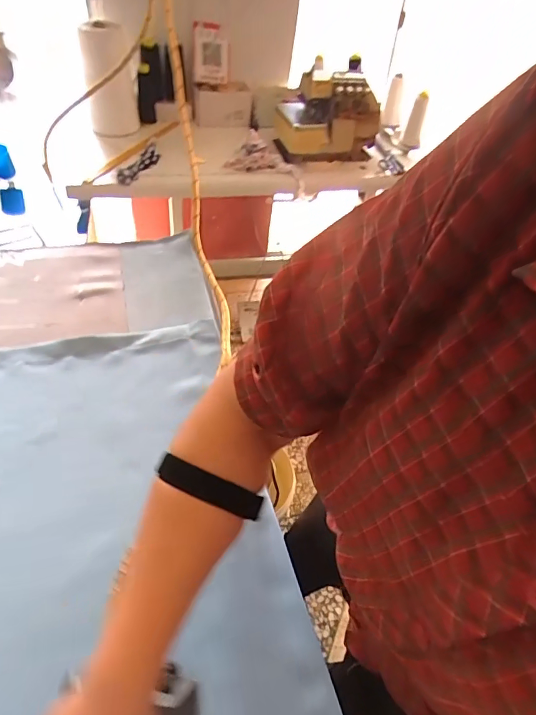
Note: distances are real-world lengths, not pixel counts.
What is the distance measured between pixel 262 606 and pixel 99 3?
1.715m

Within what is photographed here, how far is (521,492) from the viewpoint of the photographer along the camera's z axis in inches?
7.78

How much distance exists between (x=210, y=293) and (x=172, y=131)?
3.422ft

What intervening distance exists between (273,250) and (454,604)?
203.9cm

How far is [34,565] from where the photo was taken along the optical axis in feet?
1.626

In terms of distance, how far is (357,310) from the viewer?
0.861 feet

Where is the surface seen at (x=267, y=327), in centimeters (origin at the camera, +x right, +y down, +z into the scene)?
(0.0, -2.1, 29.7)

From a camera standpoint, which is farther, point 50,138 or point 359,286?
point 50,138

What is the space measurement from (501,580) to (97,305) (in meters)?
0.747

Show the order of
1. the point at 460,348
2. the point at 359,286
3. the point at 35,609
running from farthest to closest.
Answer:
the point at 35,609, the point at 359,286, the point at 460,348

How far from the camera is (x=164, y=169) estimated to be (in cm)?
133.1

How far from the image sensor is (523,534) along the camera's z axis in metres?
0.200

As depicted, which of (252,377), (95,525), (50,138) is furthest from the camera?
(50,138)

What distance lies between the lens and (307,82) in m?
1.421

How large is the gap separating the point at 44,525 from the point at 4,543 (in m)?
0.043

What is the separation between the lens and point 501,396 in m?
0.201

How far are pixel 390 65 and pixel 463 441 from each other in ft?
6.242

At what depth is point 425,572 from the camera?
0.249m

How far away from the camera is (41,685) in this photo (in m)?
0.442

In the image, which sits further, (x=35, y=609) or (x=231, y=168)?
(x=231, y=168)

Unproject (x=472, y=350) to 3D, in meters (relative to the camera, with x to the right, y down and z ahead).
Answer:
(0.098, -0.003, 0.209)

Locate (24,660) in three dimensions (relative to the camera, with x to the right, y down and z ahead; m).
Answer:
(-0.251, 0.312, 0.449)

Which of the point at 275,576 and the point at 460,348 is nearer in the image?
the point at 460,348
